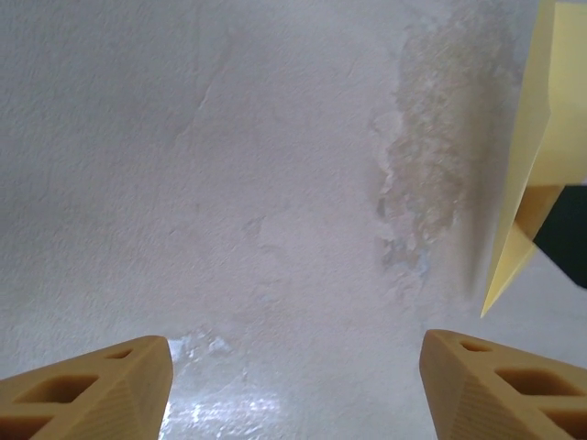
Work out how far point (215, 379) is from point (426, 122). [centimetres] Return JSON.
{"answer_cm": 19.2}
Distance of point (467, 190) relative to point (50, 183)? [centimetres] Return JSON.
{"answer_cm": 24.6}
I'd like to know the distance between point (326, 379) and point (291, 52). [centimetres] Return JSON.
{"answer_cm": 17.2}
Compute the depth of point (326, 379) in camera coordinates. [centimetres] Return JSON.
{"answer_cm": 19.5}
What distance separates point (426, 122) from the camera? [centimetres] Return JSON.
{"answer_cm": 22.6}
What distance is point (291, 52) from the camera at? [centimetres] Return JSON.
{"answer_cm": 17.2}
